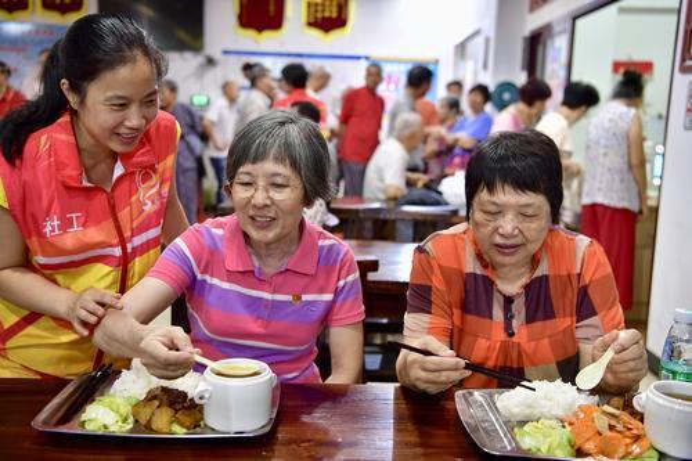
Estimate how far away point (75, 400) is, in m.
1.056
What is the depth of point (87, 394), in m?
1.189
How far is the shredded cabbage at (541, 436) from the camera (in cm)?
106.7
